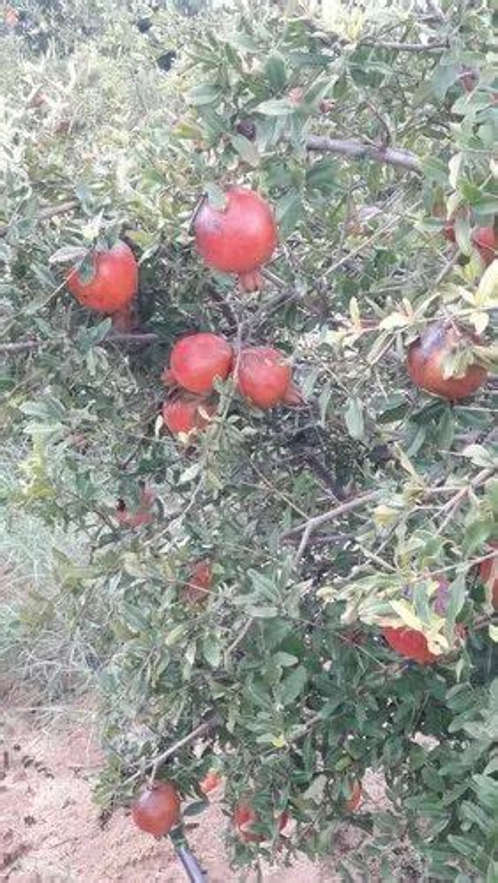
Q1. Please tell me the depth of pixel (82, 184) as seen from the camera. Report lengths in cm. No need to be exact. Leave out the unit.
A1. 176

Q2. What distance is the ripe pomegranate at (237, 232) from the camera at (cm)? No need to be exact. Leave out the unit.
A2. 168

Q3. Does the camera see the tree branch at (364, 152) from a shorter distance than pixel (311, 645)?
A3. Yes.

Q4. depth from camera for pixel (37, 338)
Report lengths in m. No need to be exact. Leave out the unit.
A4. 1.91

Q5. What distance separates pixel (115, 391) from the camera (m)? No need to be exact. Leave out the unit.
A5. 1.97

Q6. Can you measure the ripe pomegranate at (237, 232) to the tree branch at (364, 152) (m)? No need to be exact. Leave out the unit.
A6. 0.16

